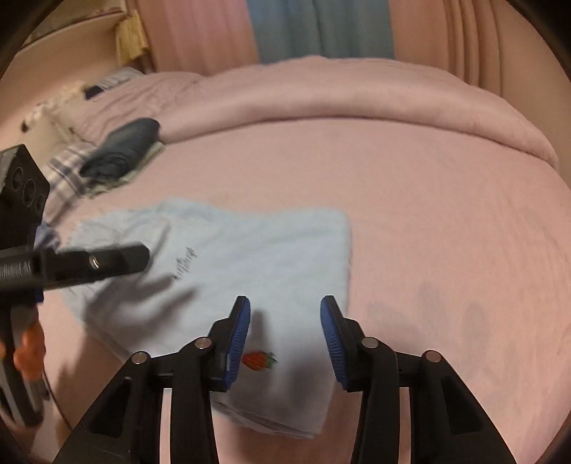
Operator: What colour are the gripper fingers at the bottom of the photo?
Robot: The gripper fingers are black.
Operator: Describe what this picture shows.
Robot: A light blue piece of clothing with a small red print lies on a pink-covered bed, with black gripper fingers in front of it and another black device at the left.
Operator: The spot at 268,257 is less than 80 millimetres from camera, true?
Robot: No.
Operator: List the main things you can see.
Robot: Light blue garment, pink bedding, dark folded cloth, plaid fabric, curtains, black grippers, part of a hand
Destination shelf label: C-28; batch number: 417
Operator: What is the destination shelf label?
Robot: C-28
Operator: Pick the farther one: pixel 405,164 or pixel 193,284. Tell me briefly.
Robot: Pixel 405,164, it's more distant.
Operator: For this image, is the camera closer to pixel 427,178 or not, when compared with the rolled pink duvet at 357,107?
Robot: Yes.
